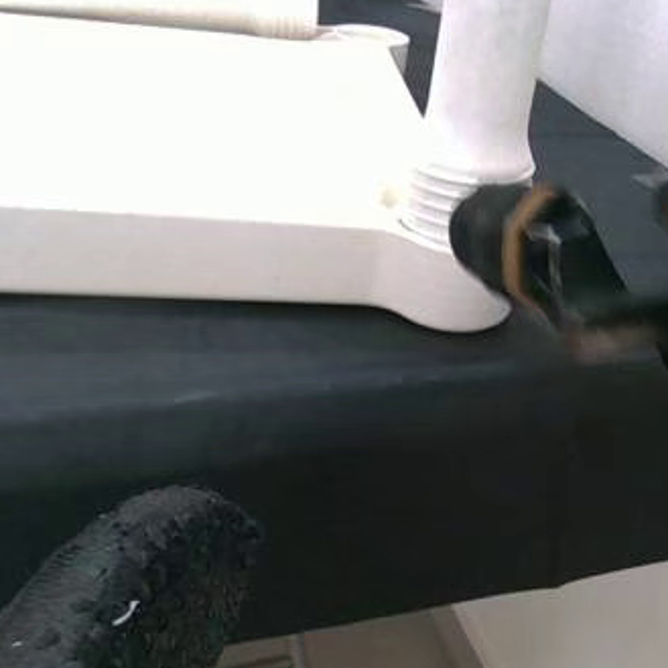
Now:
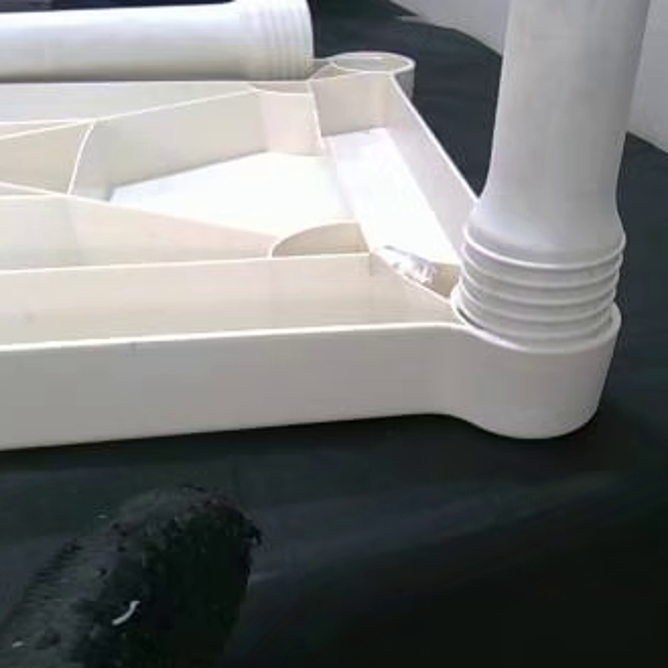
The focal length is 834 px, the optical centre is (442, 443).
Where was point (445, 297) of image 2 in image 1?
[389, 208]
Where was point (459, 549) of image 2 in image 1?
[377, 404]
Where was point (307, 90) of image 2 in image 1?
[309, 49]
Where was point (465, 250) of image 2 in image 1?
[411, 174]
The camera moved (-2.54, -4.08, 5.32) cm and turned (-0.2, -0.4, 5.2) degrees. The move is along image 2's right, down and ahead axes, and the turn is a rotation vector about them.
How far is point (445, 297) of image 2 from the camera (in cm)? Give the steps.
Same point in image 1: (389, 208)
Lens distortion: small
With the camera's turn undone = (389, 208) rotated by (0.2, 0.4, -5.2) degrees = (374, 210)
Shift in y = 210 - 297 = -87 px
Pixels from centre = 210 - 443 = -233 px
Depth = (focal length * move down - pixels from centre * move ahead) / shift = (834 * (-4.08) - (-233) * 5.32) / (-87) = (-3402.72 - (-1239.56)) / (-87) = -2163.16 / (-87) = 24.9 cm
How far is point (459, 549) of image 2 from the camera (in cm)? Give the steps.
Same point in image 1: (377, 404)
Lens distortion: small
With the camera's turn undone = (377, 404) rotated by (0.2, 0.4, -5.2) degrees = (379, 407)
Shift in y = 407 - 549 = -142 px
Pixels from centre = 407 - 443 = -36 px
Depth = (focal length * move down - pixels from centre * move ahead) / shift = (834 * (-4.08) - (-36) * 5.32) / (-142) = (-3402.72 - (-191.52)) / (-142) = -3211.2 / (-142) = 22.6 cm
